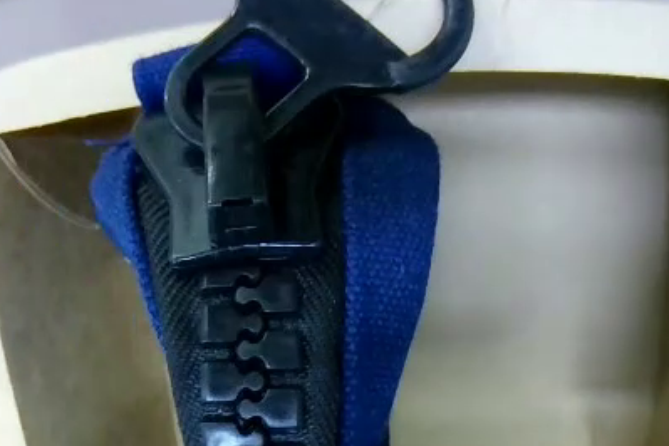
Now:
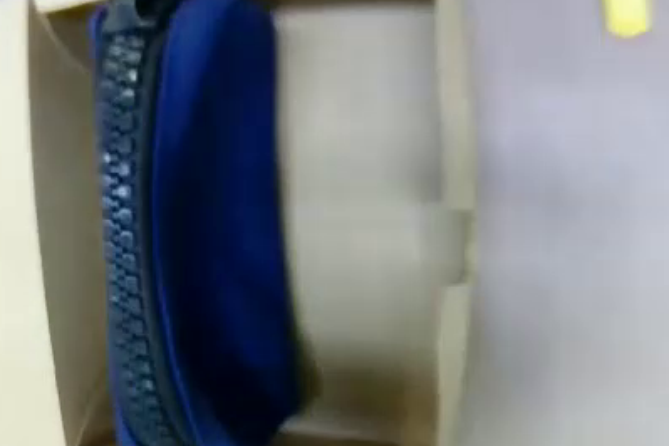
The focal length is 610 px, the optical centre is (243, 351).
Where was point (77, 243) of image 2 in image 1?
out of view
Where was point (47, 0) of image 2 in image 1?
out of view
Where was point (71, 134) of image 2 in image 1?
[67, 338]
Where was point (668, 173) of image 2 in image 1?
out of view
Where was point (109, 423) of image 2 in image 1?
out of view
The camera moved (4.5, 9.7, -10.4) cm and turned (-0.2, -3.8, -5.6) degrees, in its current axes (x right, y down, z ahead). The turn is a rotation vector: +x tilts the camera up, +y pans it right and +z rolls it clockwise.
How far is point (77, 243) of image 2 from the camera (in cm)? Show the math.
In image 1: out of view, so can't triangulate
Depth ≈ 29.4 cm
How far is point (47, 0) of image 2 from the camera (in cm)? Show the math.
In image 1: out of view, so can't triangulate
Depth ≈ 23.6 cm
